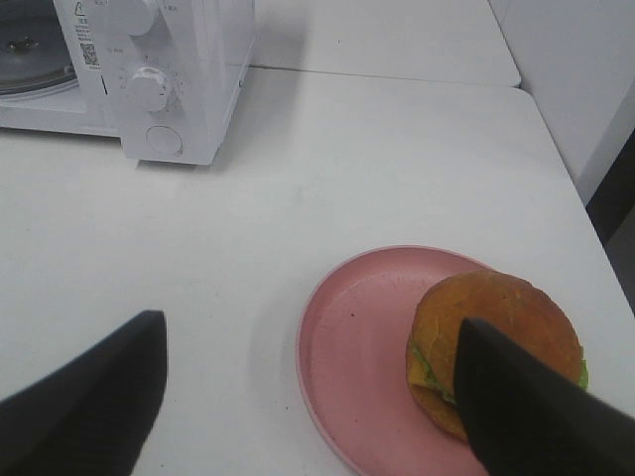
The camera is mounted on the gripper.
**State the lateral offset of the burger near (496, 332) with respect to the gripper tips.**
0.04 metres right

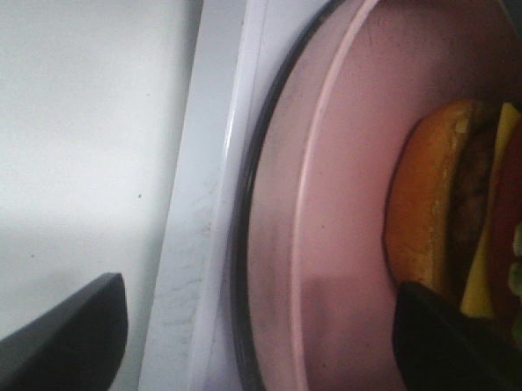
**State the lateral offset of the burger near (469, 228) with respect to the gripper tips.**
0.07 metres right

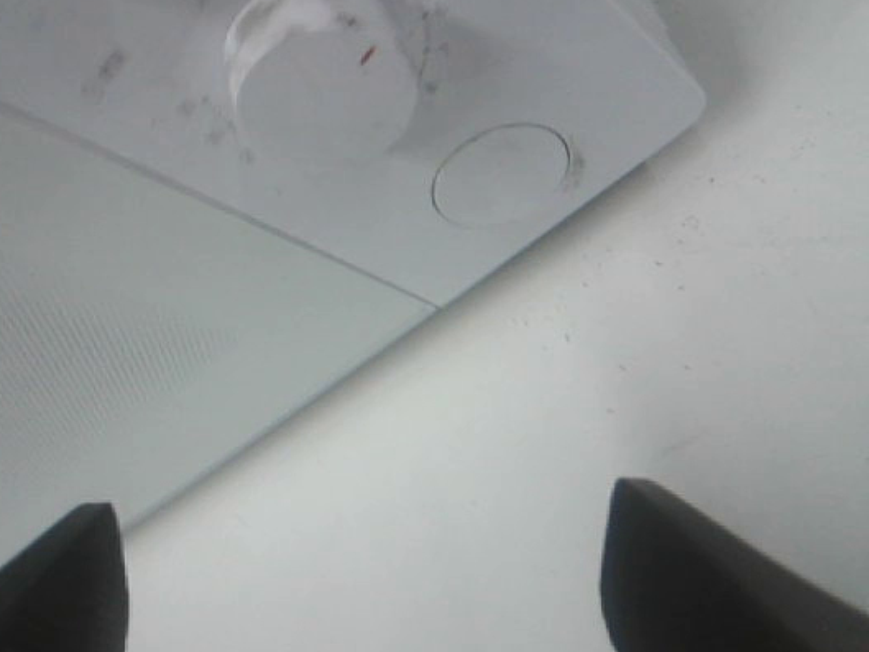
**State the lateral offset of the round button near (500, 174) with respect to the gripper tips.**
0.04 metres right

